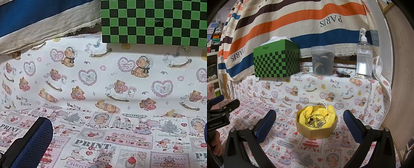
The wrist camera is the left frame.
Which object has the greater depth, the spot at (101, 125) or the spot at (175, 142)?
the spot at (101, 125)
Guess how far the spot at (3, 50) is from the lens.
33.6 centimeters
Which is closer to the camera if you compare the spot at (124, 55) and the spot at (84, 155)?
the spot at (84, 155)
depth from camera for the spot at (46, 57)
33.5 centimeters
Please tell me the depth of the spot at (178, 127) as seen from the camera.
28.3 centimeters
I need the actual distance from the spot at (101, 125) to the spot at (124, 55), not the on-screen one.
12.7 centimeters
